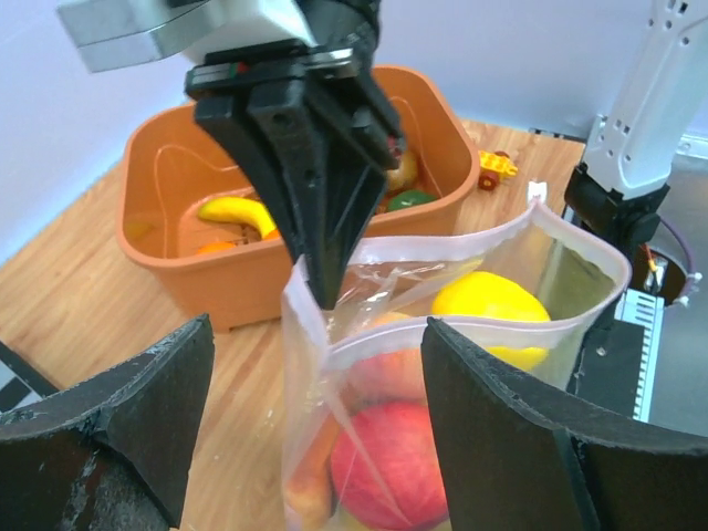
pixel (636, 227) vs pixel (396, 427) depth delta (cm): 25.2
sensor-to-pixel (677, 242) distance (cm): 62.7
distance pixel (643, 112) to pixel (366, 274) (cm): 31.7
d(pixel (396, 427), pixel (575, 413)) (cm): 18.5
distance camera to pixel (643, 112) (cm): 43.0
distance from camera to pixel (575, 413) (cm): 8.1
